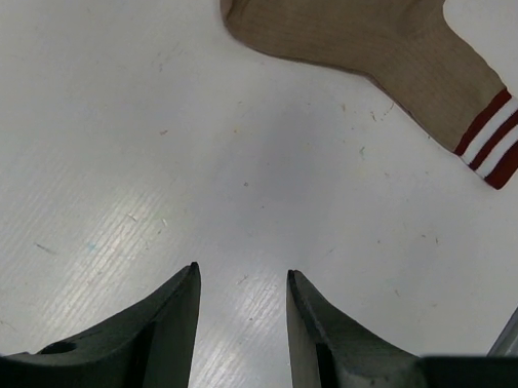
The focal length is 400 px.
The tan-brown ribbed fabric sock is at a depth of 0.326 m.
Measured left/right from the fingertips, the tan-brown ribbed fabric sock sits 0.103 m right.
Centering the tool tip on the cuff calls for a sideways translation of 0.220 m right.
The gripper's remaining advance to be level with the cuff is 0.211 m.
